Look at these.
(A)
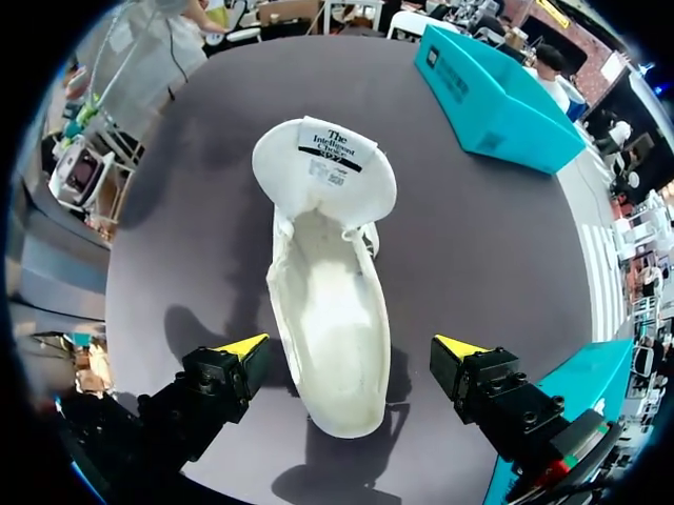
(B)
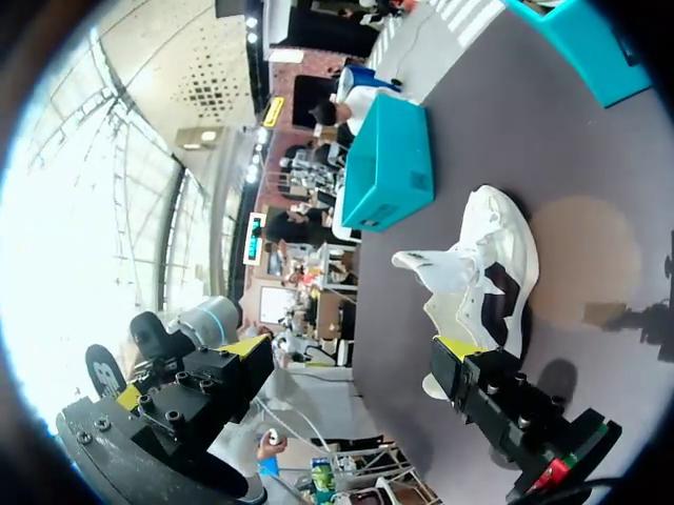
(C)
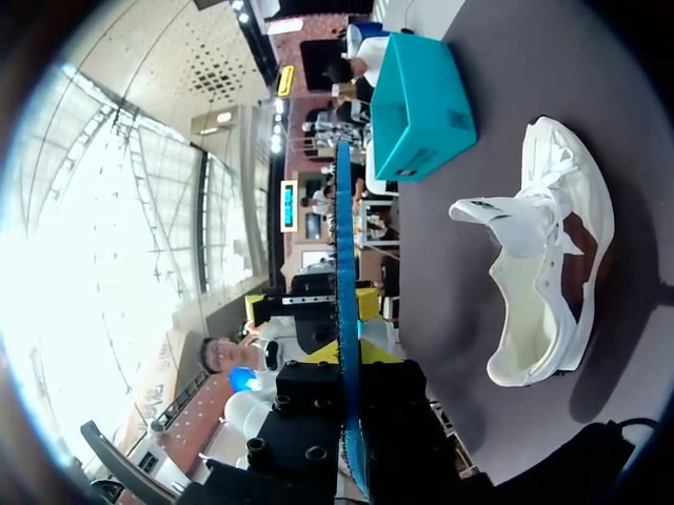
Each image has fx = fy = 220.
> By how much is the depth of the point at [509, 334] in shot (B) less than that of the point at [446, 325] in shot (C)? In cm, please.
30.6 centimetres
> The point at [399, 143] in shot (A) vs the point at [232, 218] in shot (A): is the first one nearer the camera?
no
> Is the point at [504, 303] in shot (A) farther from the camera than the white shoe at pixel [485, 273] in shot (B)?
yes
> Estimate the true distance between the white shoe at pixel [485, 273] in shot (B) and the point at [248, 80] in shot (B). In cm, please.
~752.3 centimetres
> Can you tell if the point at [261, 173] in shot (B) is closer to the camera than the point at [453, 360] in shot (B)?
no
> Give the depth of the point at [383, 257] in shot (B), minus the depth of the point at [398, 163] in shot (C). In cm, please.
24.0 centimetres
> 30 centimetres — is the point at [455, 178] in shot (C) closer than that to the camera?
no
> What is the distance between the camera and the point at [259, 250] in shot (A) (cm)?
~24.3 centimetres
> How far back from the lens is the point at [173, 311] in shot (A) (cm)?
~21.1 centimetres
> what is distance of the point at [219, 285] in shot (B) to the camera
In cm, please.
~606.8 centimetres
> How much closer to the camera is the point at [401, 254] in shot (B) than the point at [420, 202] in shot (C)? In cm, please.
44.5 centimetres
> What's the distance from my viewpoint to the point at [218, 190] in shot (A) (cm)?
~26.0 centimetres
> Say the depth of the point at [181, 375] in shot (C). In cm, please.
~359.2 centimetres
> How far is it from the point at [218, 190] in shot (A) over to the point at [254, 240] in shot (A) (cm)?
~10.2 centimetres
